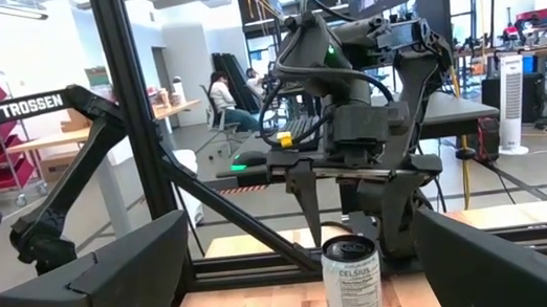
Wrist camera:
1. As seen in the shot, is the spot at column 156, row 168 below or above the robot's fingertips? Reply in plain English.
The spot at column 156, row 168 appears above the robot's fingertips in the shot.
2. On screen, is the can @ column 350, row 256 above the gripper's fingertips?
No.
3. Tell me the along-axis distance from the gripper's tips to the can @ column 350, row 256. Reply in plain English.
Ignoring sideways offset, the can @ column 350, row 256 is ahead of the fingertips along the gripper's pointing direction by 18.2 centimeters.
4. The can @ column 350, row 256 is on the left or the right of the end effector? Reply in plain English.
Relative to the end effector, the can @ column 350, row 256 falls on the right.
